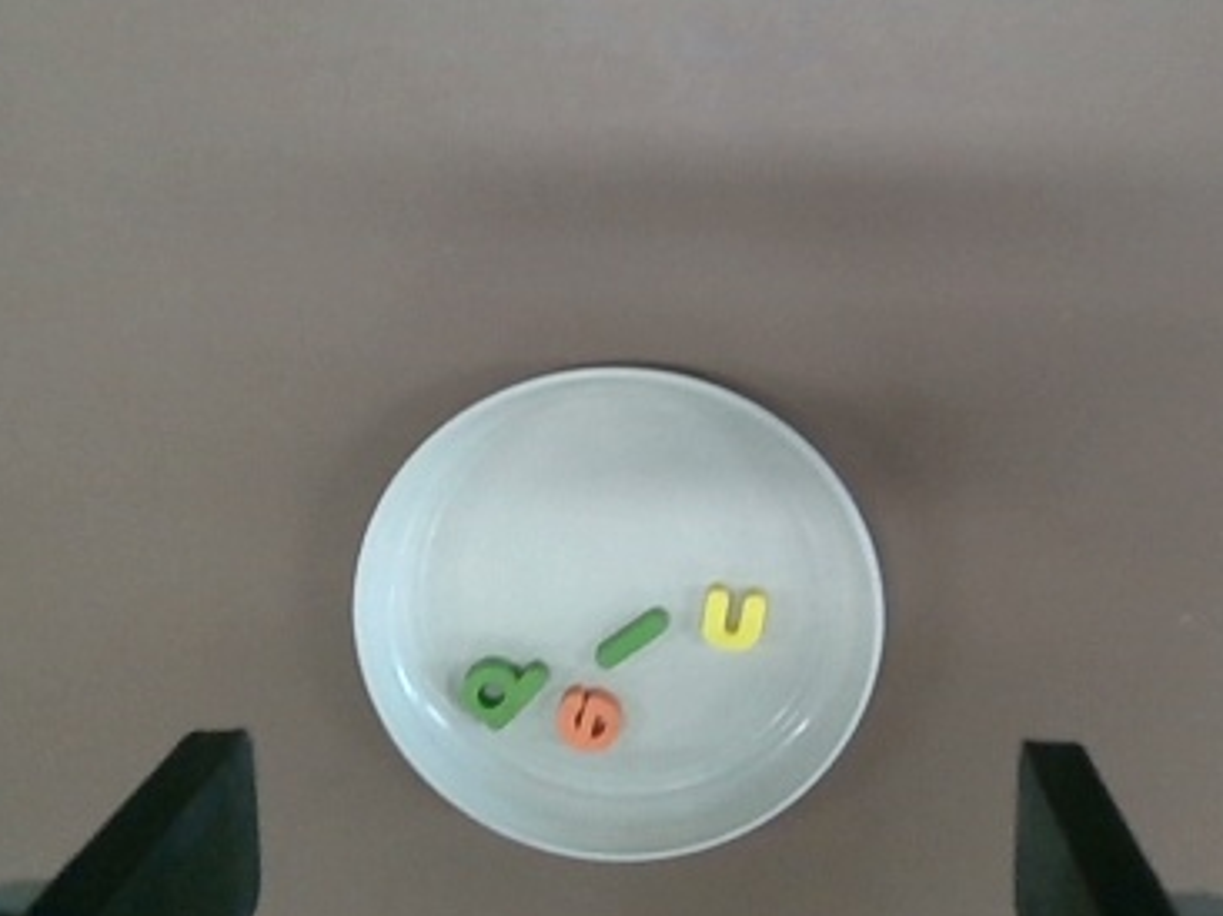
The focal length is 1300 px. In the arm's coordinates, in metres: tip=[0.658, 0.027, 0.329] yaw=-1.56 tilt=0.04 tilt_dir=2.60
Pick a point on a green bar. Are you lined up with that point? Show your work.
Green bar: pixel (646, 626)
Going straight down, the gripper lands at: (717, 319)
Offset right in the picture ≈ -0.029 m
Offset up in the picture ≈ -0.120 m
Picture right, in the arm's axes = (cos(yaw), sin(yaw)) = (cos(-1.56), sin(-1.56)) = (0.011, -1.000)
Picture up, in the arm's axes = (-sin(yaw), cos(yaw)) = (1.000, 0.011)
Move = offset right · picture right + offset up · picture up = -0.029 · (0.011, -1.000) + (-0.120) · (1.000, 0.011) = (-0.120, 0.028) m
Target = tip + move = (0.658, 0.027) + (-0.120, 0.028) = (0.538, 0.055) m
Length of the move = √((-0.120)² + 0.028²) = 0.123 m
Lined up (within 0.02 m)? 0.123 ≥ 0.02, so no
